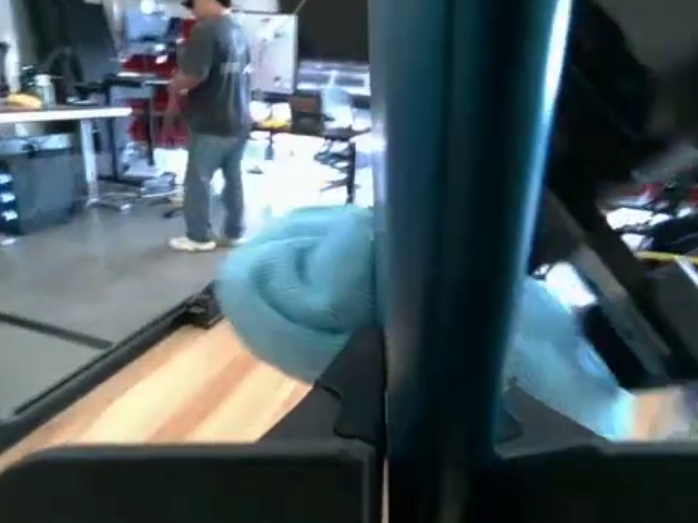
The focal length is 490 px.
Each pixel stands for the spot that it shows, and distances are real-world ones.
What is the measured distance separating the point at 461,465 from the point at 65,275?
11.579 feet

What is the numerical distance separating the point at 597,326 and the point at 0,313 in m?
3.079

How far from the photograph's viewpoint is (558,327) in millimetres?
164

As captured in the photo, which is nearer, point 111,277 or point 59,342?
point 59,342

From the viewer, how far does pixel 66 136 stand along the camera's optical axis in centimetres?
407.8

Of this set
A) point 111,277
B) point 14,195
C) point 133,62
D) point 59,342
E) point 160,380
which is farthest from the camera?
point 133,62

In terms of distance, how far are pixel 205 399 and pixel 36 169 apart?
160.01 inches

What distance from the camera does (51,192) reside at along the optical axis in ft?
12.845

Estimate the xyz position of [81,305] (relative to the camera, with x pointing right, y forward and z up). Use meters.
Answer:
(-1.482, 2.701, -0.245)

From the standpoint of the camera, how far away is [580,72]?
0.479 feet

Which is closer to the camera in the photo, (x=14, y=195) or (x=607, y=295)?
(x=607, y=295)

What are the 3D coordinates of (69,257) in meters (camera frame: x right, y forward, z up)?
(-1.931, 3.370, 0.025)

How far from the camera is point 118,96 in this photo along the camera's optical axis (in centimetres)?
436.2

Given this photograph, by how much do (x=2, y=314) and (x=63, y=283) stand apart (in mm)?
452

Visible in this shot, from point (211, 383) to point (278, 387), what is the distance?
7.5cm

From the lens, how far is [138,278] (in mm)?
3114

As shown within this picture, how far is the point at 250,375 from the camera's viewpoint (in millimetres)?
560

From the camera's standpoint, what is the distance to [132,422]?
0.471 metres

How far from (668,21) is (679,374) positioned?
0.107 metres

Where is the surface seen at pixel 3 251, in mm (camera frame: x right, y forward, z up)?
(-2406, 3400, 67)

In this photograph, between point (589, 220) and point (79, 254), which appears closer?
point (589, 220)

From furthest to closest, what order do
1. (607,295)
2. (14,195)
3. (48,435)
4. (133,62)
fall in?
(133,62), (14,195), (48,435), (607,295)

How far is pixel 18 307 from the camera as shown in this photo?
2629 mm
